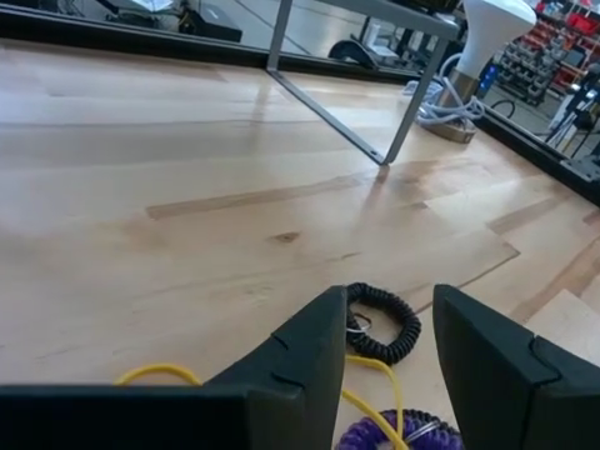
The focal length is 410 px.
How far must I translate sideways so my jaws align with the purple coil located at (x=361, y=429)? Answer in inches. Answer: left by 0.3 inches
In the camera on the hand, the purple coil located at (x=361, y=429) is how much up or down from the gripper center line? Answer in inches. Answer: down by 2.8 inches
After going 8 inches forward, am I still short of the black coil located at (x=373, y=298)? (Y/N) Answer: N
What is the projected distance from the fingertips to the purple coil located at (x=361, y=429) along the approach direction? Answer in inches. Answer: about 1.0 inches
